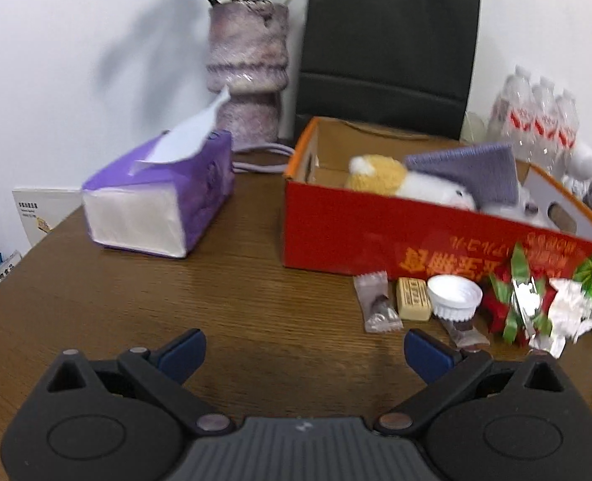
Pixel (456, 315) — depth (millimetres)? 187 mm
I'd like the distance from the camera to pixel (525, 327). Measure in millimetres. 166 mm
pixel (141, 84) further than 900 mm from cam No
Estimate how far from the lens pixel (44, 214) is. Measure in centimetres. 77.1 cm
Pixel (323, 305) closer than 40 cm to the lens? Yes
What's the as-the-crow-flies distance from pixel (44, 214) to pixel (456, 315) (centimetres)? 111.1 cm
